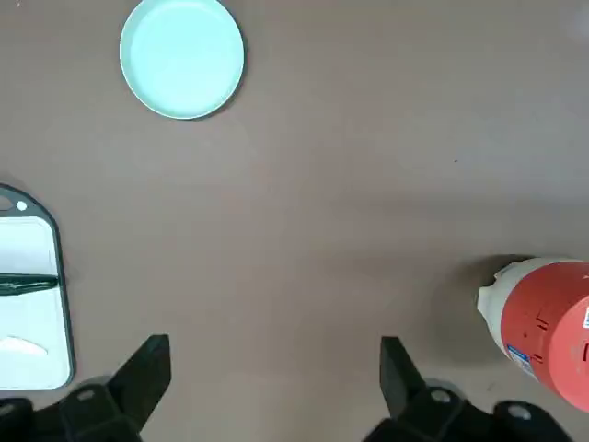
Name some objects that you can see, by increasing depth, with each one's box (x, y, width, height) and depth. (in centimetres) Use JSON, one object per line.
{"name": "red and white canister", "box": [478, 258, 111, 154], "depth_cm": 45.5}
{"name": "light turquoise plate", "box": [120, 0, 125, 119], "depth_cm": 55.2}
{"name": "white cutting board", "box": [0, 185, 74, 205], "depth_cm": 62.3}

